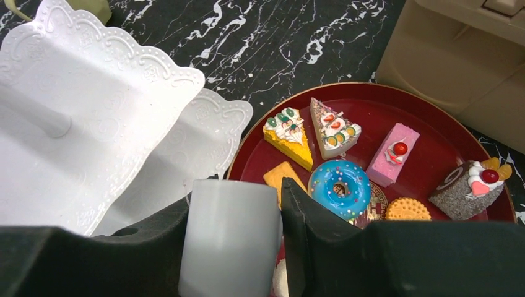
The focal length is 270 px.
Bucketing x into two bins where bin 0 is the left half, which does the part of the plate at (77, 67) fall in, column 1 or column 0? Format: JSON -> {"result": "column 0"}
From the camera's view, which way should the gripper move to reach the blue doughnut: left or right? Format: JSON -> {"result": "right"}
